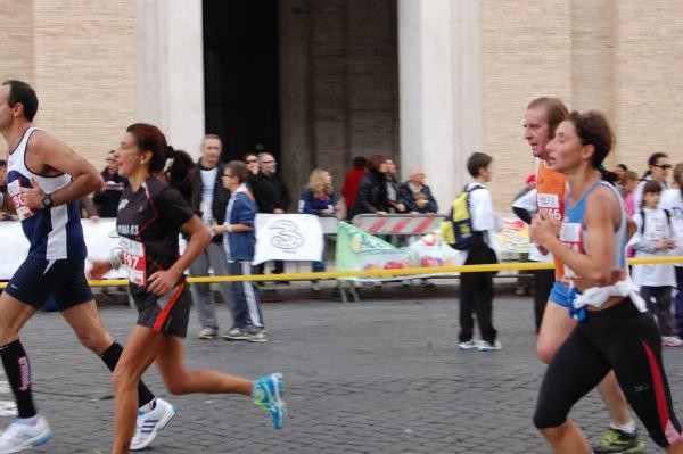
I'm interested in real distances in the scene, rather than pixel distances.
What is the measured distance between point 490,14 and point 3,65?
28.6ft

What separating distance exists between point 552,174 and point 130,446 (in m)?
2.93

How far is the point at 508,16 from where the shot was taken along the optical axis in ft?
73.0

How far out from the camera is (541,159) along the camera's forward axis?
730 cm

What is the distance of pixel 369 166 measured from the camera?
1864 cm

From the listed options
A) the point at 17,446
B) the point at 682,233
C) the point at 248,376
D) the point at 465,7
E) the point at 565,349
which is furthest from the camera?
the point at 465,7

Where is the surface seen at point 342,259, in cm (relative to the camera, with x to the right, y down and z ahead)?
(1, 45, 1694)

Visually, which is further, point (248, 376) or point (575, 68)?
point (575, 68)

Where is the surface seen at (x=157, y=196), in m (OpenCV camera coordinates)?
(-0.96, -0.16, 6.45)

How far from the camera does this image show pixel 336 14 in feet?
90.7

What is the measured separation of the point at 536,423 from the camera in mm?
5453

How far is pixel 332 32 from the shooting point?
27.6 metres

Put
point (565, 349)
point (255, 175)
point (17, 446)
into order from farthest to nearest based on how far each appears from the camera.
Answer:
point (255, 175) > point (17, 446) > point (565, 349)

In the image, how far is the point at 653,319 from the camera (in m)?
5.50

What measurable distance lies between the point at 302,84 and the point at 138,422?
21121mm

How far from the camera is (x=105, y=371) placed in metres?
9.85

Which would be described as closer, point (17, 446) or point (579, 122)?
point (579, 122)

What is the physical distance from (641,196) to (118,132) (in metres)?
11.6

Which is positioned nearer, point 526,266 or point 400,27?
point 526,266

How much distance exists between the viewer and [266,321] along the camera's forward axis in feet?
45.3

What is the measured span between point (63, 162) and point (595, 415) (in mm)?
3625

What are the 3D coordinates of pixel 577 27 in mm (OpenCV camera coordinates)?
(4440, -3744, 23203)

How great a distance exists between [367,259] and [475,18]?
7.04 meters
